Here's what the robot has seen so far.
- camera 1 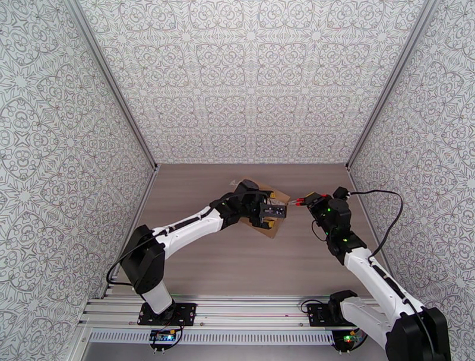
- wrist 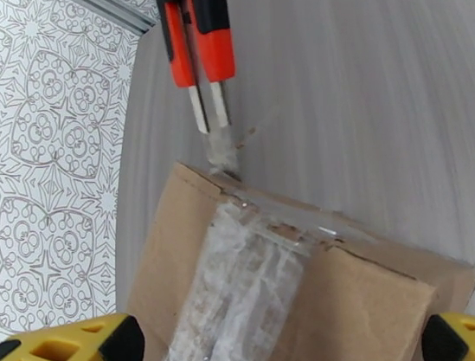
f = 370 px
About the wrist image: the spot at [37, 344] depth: 6.9 cm
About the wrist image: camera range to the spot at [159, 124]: 50.7 cm
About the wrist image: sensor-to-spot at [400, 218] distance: 25.2 cm
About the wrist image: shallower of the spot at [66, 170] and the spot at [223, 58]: the spot at [223, 58]
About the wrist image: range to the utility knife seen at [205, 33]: 12.8 cm
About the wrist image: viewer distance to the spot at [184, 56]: 14.4 cm
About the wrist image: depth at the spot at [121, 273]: 50.2 cm
